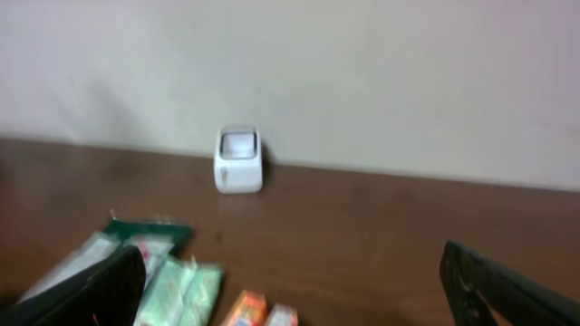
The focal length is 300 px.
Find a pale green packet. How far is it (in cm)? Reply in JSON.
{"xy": [204, 288], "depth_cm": 33.8}
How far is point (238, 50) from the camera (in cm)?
59.2
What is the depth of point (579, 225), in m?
0.476
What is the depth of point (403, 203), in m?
0.534
